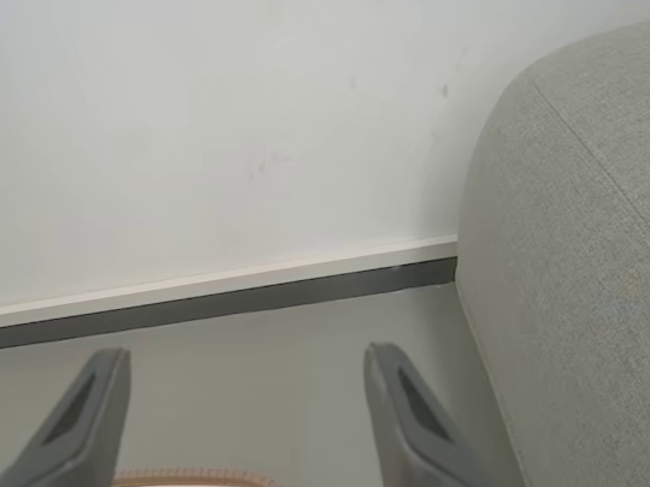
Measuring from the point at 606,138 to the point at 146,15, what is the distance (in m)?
0.41

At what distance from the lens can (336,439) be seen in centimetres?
61.4

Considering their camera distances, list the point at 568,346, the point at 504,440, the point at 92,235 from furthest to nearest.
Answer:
the point at 92,235
the point at 504,440
the point at 568,346

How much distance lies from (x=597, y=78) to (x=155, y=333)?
58.1 cm

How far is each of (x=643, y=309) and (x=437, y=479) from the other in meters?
0.27

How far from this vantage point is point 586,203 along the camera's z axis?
0.38m

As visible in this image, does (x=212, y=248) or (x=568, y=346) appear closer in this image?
(x=568, y=346)

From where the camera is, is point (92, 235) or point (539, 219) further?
point (92, 235)

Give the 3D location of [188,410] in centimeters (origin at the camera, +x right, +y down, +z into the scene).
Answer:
(-16.1, 19.6, 66.9)

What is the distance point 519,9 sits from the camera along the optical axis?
607 mm

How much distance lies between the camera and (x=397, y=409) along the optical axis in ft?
0.31

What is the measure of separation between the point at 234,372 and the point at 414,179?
309 mm

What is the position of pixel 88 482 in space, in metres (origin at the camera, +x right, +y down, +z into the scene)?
(-0.035, 0.035, 0.080)

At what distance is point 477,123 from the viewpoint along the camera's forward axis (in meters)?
0.67

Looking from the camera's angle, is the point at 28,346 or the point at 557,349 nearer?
the point at 557,349

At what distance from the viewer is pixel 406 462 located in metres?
0.09

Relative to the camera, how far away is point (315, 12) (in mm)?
594

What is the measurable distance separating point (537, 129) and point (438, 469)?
0.41 metres

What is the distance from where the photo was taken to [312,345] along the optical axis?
2.387 feet

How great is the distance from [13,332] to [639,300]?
75.6cm

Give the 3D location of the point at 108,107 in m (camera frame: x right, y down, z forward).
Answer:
(-0.222, -0.139, 0.623)

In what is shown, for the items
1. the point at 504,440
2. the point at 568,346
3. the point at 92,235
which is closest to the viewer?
the point at 568,346

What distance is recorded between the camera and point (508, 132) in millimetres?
491
